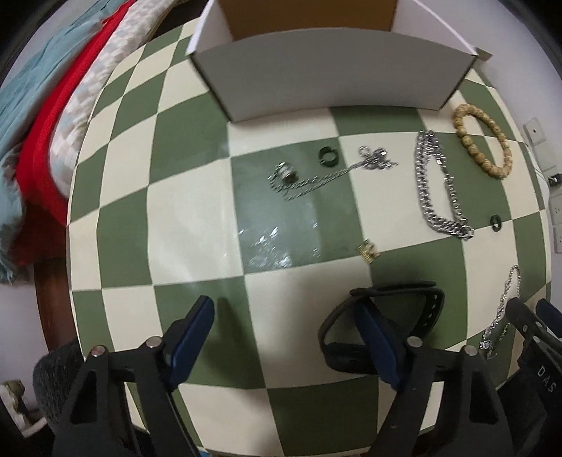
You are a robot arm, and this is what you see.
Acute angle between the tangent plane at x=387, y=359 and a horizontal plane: 84 deg
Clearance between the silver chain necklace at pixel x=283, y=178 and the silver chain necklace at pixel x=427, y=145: 1.3 centimeters
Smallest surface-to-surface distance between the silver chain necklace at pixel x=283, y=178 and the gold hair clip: 4.1 centimeters
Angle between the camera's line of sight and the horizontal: 78 deg
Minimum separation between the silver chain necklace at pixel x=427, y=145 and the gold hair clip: 4.1 centimeters
